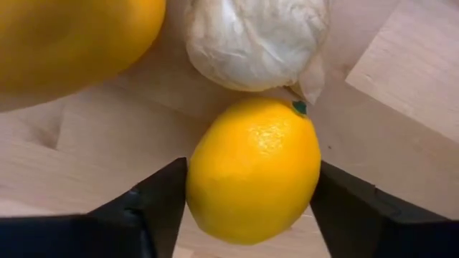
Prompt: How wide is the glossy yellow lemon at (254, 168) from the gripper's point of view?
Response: 4.7 centimeters

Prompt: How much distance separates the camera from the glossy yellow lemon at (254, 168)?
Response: 7.9 centimeters

